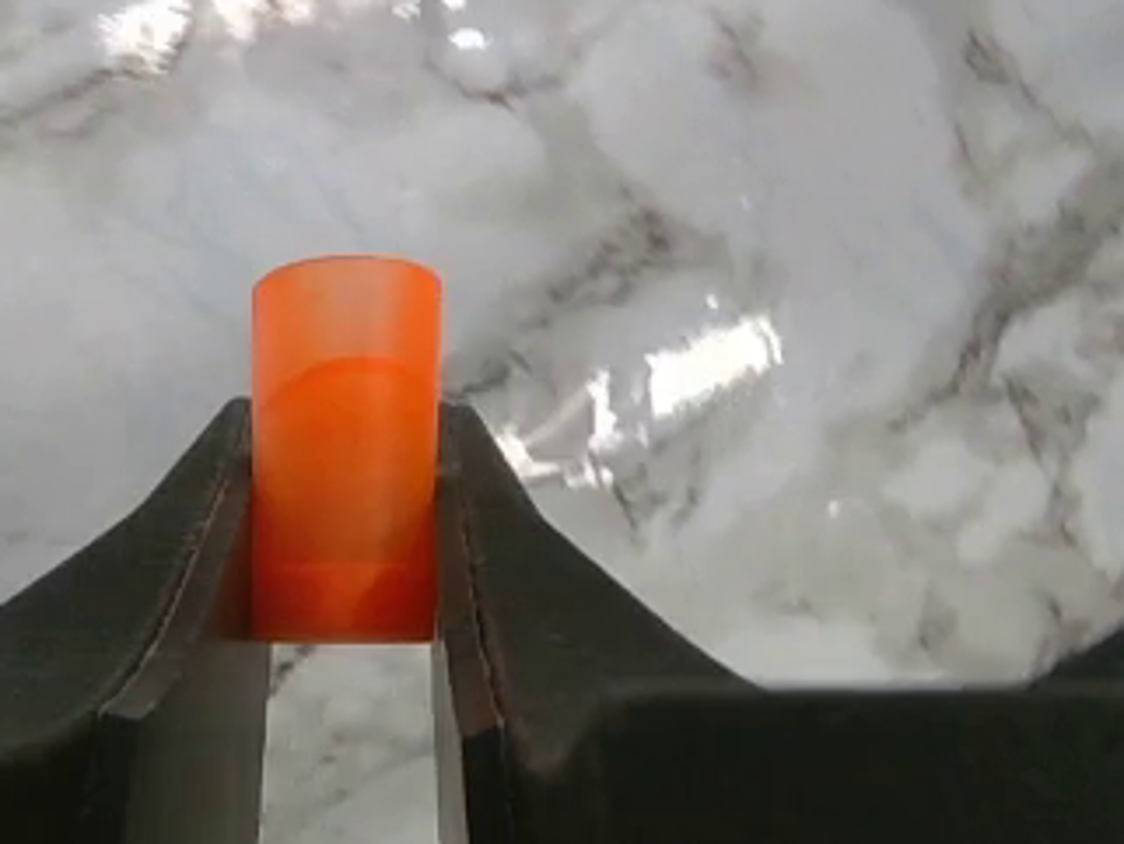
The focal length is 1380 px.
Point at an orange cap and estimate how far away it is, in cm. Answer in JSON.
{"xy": [344, 411], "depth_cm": 11.0}
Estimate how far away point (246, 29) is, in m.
0.229
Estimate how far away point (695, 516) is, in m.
0.254
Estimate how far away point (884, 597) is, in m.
0.268
